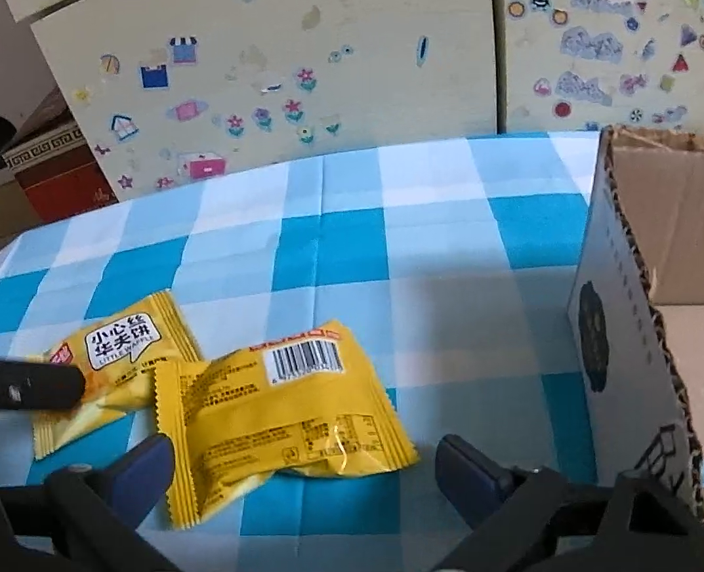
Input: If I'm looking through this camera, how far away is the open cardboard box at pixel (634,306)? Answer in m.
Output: 0.115 metres.
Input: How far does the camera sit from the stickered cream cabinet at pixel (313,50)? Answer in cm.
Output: 25.1 centimetres.
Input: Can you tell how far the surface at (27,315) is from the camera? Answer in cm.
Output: 24.9 centimetres.
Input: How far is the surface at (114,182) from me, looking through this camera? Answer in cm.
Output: 30.3 centimetres.
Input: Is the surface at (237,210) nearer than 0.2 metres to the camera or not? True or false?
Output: False.
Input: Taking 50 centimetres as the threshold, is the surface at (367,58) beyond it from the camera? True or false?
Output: False.
